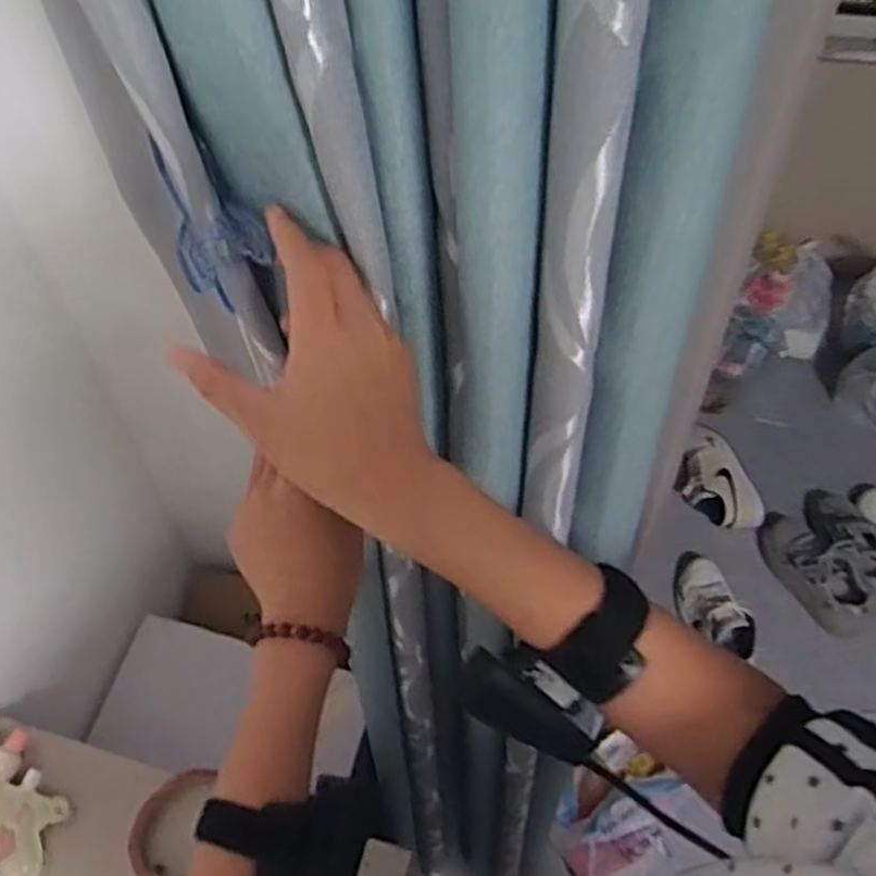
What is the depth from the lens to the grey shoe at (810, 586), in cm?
157.7
